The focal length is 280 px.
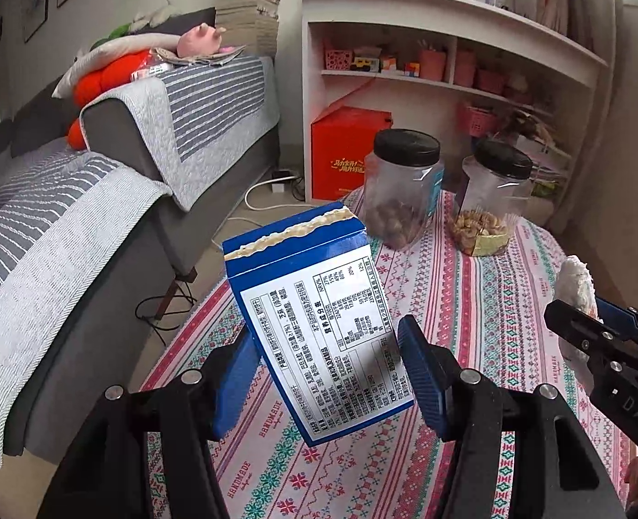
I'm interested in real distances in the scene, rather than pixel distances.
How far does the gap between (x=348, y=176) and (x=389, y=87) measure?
480 millimetres

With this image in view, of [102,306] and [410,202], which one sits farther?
[102,306]

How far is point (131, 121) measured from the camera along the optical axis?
15.32 inches

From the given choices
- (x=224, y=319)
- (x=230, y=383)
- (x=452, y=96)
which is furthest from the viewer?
(x=452, y=96)

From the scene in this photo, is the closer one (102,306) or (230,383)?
(230,383)

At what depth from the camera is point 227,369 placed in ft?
0.274

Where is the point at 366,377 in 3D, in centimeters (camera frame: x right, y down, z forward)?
(2.1, 5.2, 11.4)

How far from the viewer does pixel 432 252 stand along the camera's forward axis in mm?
401

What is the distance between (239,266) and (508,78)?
1179 millimetres

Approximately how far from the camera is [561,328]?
0.360ft

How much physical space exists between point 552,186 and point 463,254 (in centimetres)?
71.4

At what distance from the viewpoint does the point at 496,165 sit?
0.993 feet

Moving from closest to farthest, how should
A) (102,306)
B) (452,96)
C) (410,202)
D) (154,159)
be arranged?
(410,202), (102,306), (154,159), (452,96)

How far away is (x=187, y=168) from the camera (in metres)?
0.596

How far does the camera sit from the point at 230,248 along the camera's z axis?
0.113 meters

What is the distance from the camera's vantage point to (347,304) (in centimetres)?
11.0

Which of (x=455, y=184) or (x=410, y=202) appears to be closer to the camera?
(x=410, y=202)

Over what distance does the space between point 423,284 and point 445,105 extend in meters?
1.025

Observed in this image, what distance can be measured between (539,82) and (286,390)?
1.329 meters

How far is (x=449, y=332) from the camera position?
0.302 metres

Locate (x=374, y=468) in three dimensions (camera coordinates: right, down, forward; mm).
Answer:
(47, 187, 197)

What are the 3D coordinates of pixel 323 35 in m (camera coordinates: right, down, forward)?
(0.006, -0.777, 0.750)

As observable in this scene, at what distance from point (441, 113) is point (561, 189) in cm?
60.9
